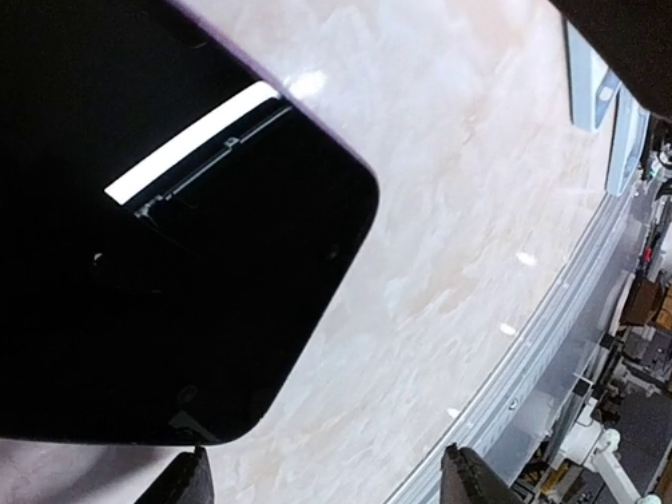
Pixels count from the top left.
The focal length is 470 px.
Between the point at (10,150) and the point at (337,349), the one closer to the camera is the point at (10,150).
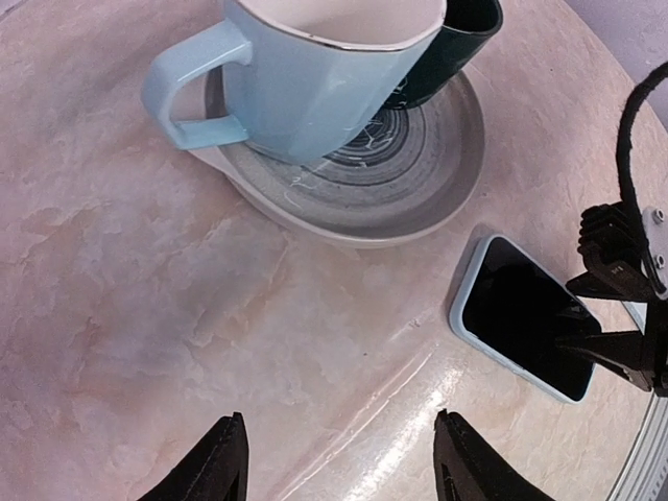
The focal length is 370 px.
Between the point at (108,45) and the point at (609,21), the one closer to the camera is the point at (108,45).
